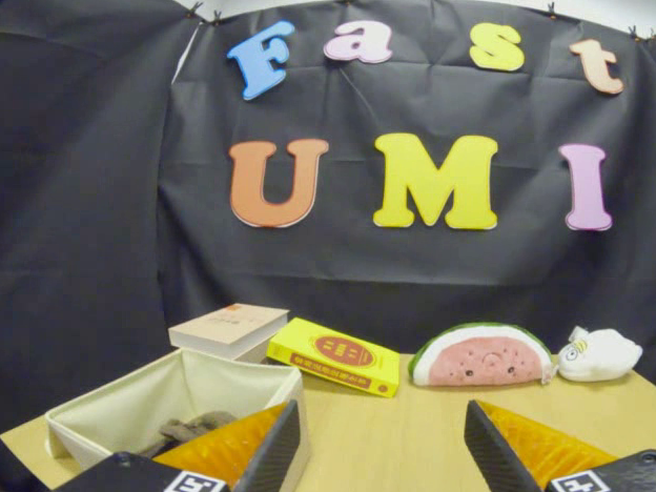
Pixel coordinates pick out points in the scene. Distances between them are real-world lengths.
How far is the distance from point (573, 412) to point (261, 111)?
127.9cm

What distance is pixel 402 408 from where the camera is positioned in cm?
53.1

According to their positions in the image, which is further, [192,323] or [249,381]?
[192,323]

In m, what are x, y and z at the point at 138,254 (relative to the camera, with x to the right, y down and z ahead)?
(-0.669, 0.028, 1.044)

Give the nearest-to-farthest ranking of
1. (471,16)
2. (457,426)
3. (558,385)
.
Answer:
(457,426) → (558,385) → (471,16)

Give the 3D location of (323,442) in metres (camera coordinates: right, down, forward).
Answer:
(-0.023, 0.338, 0.433)

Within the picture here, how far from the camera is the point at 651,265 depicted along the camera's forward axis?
0.681 meters

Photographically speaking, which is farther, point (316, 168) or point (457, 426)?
point (316, 168)

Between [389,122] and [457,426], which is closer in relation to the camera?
[457,426]

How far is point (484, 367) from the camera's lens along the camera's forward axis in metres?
0.578

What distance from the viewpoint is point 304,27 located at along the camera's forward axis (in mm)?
1022

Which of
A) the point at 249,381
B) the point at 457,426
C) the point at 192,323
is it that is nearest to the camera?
the point at 249,381

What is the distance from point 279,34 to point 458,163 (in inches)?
35.76

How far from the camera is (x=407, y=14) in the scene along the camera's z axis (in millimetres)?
899

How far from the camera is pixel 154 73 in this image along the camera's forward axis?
1000 mm

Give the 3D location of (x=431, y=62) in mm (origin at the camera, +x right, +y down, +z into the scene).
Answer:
(296, -680, 895)

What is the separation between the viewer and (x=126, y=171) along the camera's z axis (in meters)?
0.989

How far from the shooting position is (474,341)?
0.601 metres

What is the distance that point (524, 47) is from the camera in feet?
2.653

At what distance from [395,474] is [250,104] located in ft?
4.037

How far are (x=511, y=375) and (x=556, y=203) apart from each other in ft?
1.949

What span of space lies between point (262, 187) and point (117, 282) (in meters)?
0.615

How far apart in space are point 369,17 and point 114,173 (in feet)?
3.517
